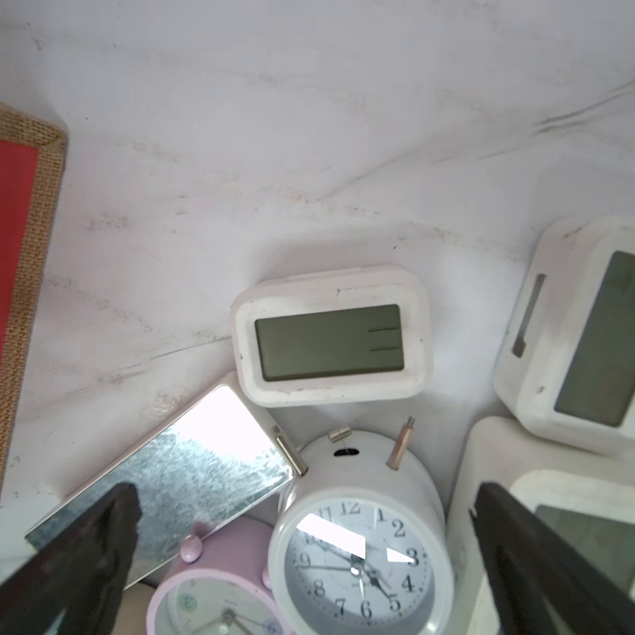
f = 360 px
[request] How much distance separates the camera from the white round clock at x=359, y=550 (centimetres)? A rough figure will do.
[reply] ~16 cm.
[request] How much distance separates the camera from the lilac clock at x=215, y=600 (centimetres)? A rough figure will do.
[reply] ~20 cm.
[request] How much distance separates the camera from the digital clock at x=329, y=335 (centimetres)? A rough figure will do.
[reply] ~16 cm.
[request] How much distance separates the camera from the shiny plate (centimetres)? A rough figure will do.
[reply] ~19 cm.
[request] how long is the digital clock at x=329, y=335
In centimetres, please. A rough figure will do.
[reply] ~9 cm.
